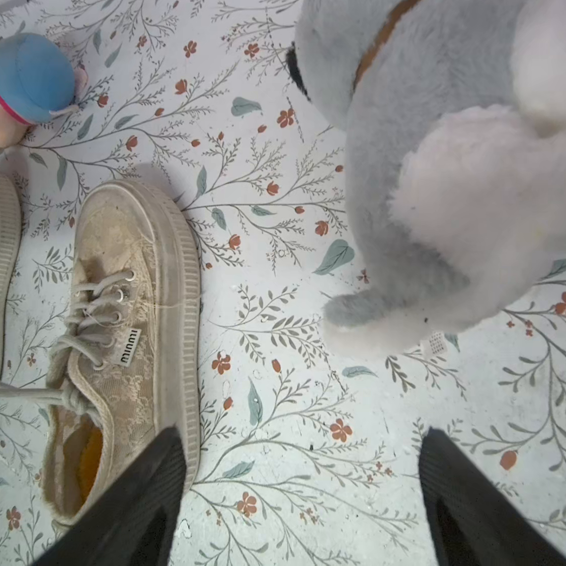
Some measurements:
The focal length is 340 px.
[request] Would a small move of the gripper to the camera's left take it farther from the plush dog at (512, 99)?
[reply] Yes
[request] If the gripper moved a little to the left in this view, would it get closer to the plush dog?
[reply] No
